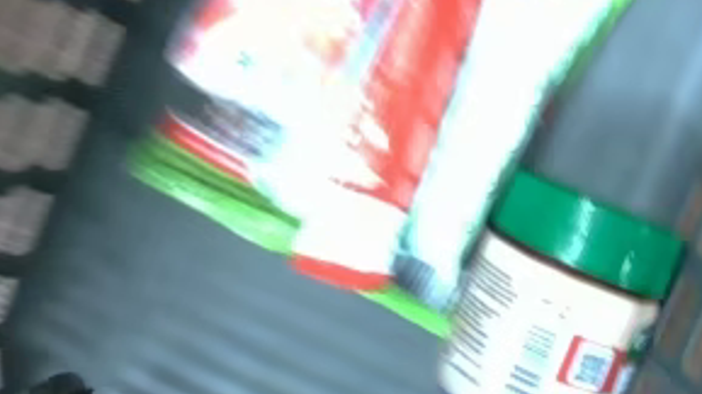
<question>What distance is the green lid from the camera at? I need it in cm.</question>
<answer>~25.4 centimeters</answer>
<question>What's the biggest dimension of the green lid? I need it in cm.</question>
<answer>~6.4 centimeters</answer>
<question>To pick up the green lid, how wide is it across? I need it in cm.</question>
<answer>~2.2 centimeters</answer>
